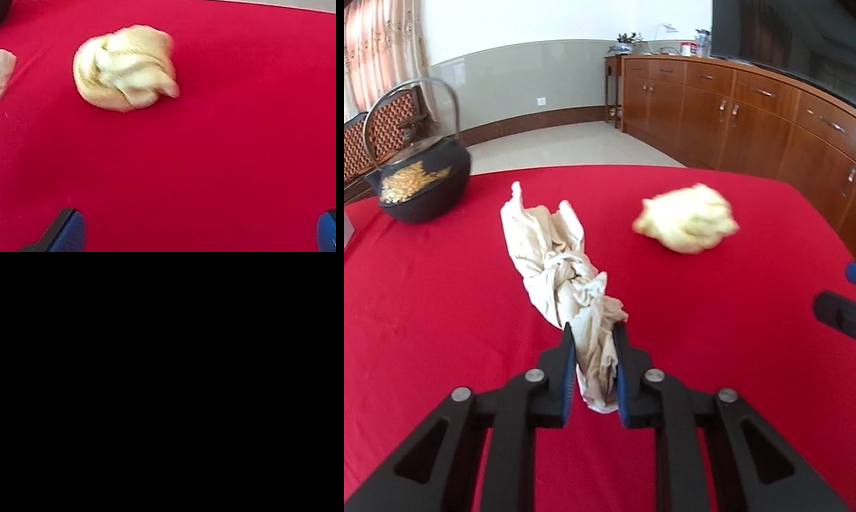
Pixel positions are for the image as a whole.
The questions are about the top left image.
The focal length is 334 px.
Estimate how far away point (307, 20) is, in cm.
32.6
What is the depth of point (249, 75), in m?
0.266
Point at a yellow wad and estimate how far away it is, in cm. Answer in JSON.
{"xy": [125, 69], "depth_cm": 21.6}
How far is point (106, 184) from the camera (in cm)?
19.9
